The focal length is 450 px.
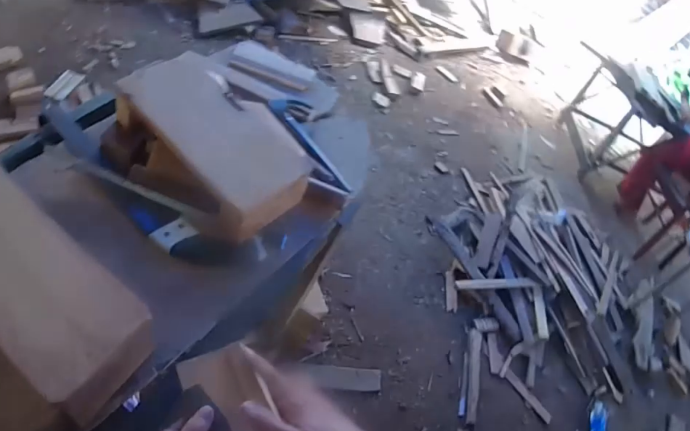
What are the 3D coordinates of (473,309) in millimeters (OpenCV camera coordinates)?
(479, 354, 1596)

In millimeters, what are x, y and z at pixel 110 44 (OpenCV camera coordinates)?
(-1065, -771, 1733)

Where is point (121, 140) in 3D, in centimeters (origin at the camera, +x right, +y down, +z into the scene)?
(-36.1, -11.8, 65.6)

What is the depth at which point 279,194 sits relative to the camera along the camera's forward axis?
620mm

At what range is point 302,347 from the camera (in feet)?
3.977

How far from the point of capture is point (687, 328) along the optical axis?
2.241 metres

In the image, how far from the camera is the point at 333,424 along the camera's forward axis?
38.7 cm

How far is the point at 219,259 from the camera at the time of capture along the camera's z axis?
2.014 ft

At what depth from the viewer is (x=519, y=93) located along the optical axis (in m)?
2.820

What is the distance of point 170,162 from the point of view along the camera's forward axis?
60.8 centimetres

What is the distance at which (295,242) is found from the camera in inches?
27.09

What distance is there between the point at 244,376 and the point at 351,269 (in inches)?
42.84

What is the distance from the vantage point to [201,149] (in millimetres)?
617
